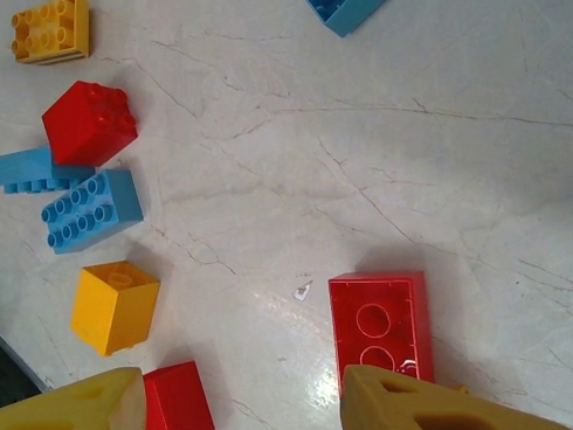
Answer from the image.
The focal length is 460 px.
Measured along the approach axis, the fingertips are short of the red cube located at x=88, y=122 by 6.7 inches.
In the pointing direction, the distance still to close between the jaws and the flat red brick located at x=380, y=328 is 2.6 inches.
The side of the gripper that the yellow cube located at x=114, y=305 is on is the left.
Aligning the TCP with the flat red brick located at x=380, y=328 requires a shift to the right.
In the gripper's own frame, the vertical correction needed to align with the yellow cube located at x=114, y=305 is 2.9 inches down.
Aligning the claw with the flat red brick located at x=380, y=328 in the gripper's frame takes 2.1 inches right and 1.5 inches down.
